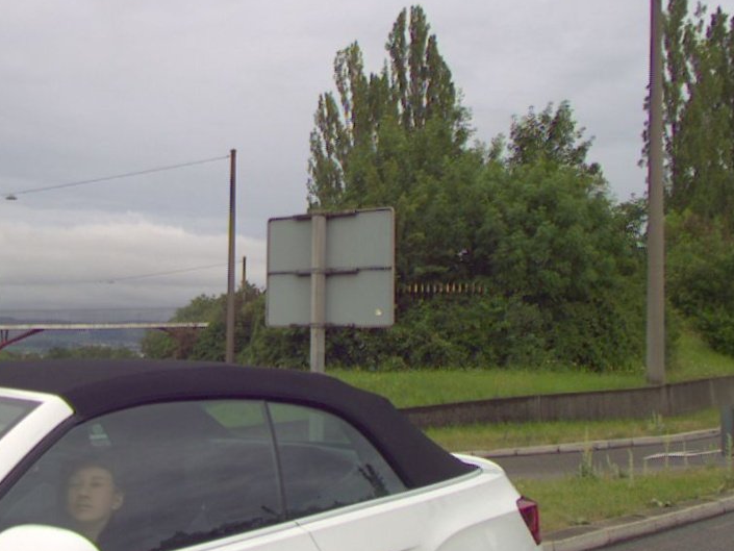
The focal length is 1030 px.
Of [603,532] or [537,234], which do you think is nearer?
[603,532]

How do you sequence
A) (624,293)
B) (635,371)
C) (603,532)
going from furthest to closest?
1. (624,293)
2. (635,371)
3. (603,532)

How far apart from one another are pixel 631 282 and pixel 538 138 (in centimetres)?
628

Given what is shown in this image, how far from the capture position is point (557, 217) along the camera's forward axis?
35.0m

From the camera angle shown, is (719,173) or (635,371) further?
(719,173)

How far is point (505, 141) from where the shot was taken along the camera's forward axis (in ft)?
147

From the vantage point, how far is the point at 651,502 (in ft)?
38.3

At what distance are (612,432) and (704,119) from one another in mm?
53144

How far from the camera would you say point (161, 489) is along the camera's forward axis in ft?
13.0

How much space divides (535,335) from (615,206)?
5319mm

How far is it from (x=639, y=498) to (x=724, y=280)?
4004 cm

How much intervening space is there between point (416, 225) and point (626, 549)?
28892 millimetres

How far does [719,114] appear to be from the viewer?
254 ft

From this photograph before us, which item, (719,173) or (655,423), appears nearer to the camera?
(655,423)

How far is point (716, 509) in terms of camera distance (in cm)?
1233

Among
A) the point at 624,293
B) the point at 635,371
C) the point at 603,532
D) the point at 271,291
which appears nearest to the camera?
the point at 603,532

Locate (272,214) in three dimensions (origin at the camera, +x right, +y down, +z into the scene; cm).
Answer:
(-136, -84, 1491)

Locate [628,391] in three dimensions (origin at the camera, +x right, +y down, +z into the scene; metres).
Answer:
(6.38, 2.88, 28.13)

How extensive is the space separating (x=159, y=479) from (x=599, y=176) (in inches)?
1429

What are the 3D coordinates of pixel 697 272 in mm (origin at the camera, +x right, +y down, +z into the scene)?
(14293, 19, 51137)

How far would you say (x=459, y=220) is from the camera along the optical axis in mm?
34710

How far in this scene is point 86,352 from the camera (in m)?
3.01

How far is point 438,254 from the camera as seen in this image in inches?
1393
